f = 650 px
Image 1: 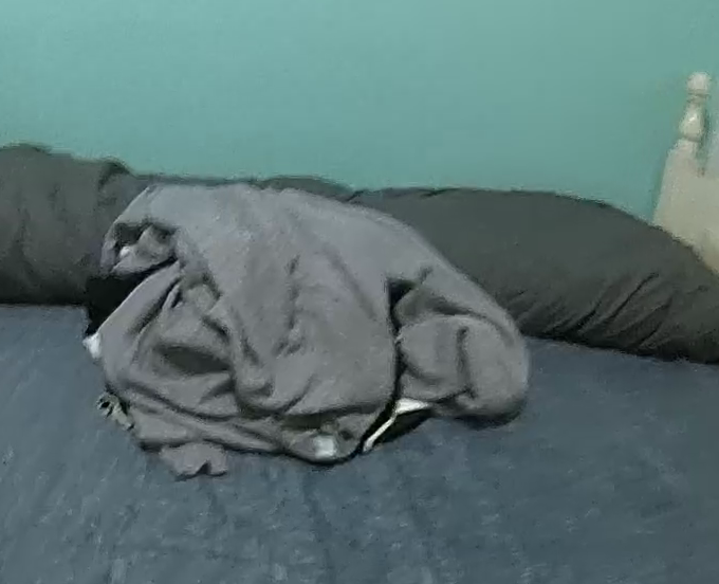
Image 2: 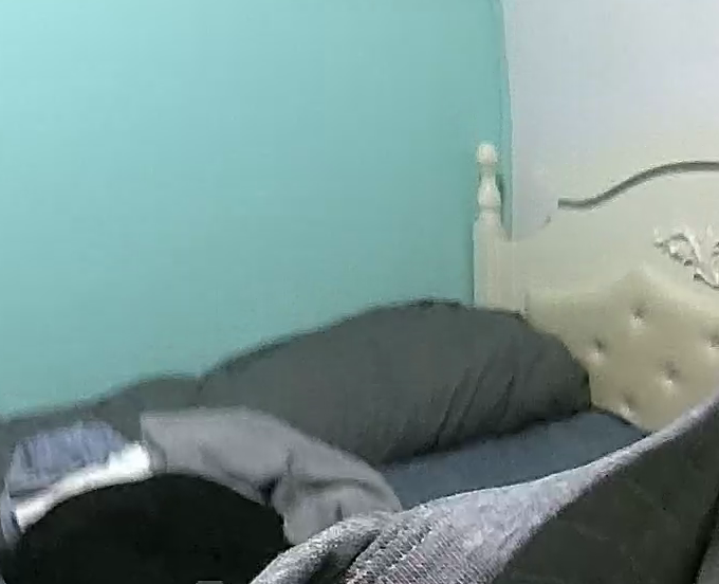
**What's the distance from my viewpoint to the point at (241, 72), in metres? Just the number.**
1.3

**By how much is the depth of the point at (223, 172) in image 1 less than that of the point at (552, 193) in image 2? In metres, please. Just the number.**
0.2

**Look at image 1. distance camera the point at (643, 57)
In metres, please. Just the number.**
1.4

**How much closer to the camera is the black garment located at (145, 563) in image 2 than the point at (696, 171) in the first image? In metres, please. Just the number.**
0.7

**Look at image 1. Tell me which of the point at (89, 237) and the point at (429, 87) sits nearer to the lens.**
point at (89, 237)

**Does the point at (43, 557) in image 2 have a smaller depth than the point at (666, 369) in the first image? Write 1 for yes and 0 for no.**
1

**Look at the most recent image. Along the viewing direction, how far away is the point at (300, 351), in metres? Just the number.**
1.3

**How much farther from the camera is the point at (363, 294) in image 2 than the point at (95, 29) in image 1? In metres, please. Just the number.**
0.4

